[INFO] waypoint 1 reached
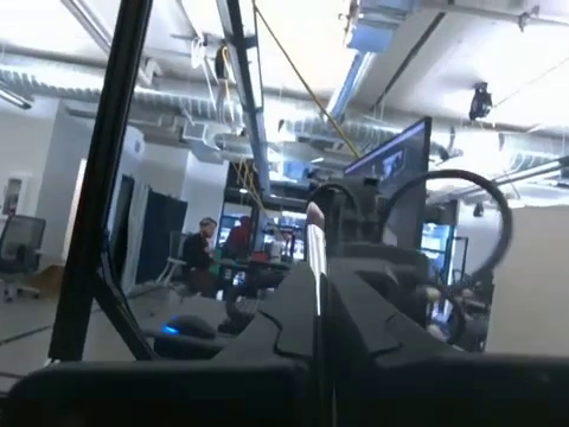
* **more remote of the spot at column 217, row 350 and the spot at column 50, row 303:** the spot at column 50, row 303
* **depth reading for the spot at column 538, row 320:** 0.5 metres
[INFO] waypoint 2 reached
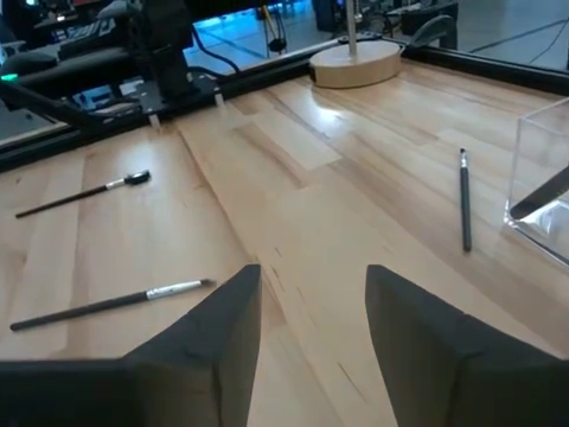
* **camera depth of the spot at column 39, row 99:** 0.5 metres
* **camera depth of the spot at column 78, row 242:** 0.4 metres
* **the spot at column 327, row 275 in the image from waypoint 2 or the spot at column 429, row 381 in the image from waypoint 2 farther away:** the spot at column 327, row 275 in the image from waypoint 2
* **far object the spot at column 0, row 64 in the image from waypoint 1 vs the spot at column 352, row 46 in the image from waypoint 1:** the spot at column 0, row 64 in the image from waypoint 1
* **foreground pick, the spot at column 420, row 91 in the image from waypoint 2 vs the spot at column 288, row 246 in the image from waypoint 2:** the spot at column 288, row 246 in the image from waypoint 2
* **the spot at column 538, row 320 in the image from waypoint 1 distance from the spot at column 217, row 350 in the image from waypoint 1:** 0.7 metres
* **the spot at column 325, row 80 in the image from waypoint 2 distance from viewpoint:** 0.6 metres
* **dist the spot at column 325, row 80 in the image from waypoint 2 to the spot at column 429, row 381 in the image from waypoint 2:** 0.6 metres
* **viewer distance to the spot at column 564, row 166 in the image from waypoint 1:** 4.2 metres
